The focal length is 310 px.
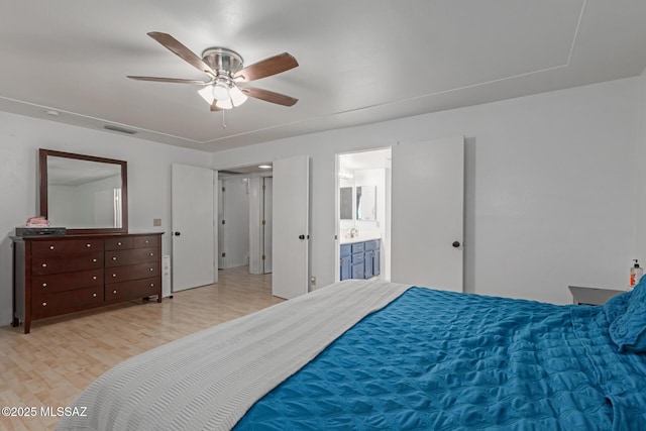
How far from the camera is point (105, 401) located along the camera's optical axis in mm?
1091

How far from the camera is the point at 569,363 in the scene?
1174 millimetres

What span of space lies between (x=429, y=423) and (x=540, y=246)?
2.78 m

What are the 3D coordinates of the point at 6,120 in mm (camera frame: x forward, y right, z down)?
(3533, -3635, -1090)

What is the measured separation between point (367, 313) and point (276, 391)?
2.87ft

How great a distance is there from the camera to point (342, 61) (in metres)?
2.34

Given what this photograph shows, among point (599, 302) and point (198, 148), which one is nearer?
point (599, 302)

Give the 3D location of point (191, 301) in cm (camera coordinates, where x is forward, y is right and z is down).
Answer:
(450, -193, 126)

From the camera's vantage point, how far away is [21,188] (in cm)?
367

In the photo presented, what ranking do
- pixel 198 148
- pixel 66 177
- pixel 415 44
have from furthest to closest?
pixel 198 148, pixel 66 177, pixel 415 44

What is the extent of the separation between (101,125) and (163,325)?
269 cm

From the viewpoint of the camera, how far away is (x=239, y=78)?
2.16 meters

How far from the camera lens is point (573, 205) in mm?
2820

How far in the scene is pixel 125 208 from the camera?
4520 millimetres

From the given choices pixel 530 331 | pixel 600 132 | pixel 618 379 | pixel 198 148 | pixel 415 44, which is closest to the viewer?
pixel 618 379

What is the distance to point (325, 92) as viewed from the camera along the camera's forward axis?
2932 millimetres

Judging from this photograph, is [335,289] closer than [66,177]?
Yes

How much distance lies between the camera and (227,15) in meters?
1.80

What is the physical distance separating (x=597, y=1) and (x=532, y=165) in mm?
1577

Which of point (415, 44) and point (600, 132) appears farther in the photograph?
point (600, 132)

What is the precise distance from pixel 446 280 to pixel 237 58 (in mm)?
2903

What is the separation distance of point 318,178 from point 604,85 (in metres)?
3.11

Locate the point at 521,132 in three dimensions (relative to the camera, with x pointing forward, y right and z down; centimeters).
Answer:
(304, 196, -82)
